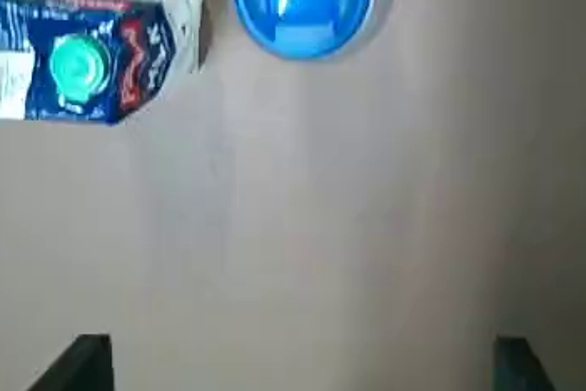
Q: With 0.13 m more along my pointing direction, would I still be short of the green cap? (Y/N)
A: Y
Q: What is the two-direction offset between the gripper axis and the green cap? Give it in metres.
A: Correction is 0.143 m to the left and 0.067 m up.
